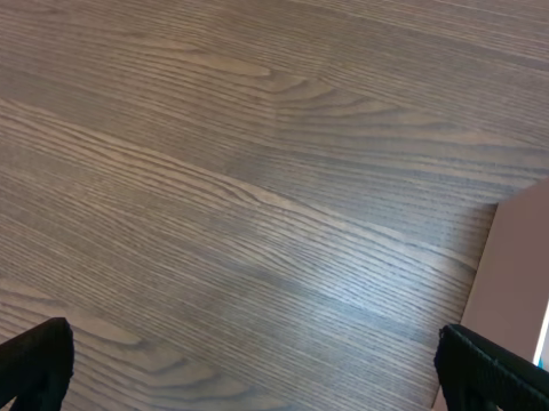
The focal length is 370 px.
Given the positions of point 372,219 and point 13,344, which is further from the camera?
point 372,219

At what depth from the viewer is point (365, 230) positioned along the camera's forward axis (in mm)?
330

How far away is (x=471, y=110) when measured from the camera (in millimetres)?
358

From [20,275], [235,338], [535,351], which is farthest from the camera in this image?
[20,275]

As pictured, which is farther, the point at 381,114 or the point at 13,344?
the point at 381,114

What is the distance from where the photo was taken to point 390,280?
318 mm

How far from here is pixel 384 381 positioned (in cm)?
29.6

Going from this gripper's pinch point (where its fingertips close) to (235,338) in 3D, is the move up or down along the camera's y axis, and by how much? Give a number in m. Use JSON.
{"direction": "down", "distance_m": 0.077}

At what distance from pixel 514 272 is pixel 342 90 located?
8.51 inches

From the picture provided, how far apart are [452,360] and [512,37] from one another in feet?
1.33

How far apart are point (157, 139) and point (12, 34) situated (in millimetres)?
228

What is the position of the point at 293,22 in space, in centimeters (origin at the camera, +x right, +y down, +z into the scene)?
(2.0, -19.5, 39.4)

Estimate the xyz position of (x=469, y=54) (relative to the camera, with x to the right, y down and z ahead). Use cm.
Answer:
(19.3, -15.1, 37.5)

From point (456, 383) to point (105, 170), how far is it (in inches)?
13.63

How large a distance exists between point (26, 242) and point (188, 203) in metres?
0.16

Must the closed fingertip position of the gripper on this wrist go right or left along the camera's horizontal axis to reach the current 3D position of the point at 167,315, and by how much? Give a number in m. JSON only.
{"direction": "left", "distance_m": 0.087}

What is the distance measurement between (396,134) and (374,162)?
3.6cm

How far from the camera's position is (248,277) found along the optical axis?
0.32 m

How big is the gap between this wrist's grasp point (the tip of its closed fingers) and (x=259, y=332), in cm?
22.6

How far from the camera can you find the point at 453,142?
0.35 metres

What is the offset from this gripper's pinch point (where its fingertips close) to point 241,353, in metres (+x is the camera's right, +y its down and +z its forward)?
(-0.022, 0.088, 0.210)

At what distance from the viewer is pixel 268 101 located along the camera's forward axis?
36.9 centimetres

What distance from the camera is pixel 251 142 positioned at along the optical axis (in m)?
0.36

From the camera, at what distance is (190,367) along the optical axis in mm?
304

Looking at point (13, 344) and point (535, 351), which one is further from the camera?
point (535, 351)

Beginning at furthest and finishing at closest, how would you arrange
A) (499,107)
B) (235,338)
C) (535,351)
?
1. (499,107)
2. (235,338)
3. (535,351)

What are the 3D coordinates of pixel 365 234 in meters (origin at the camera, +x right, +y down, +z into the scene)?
(0.079, 0.026, 0.329)
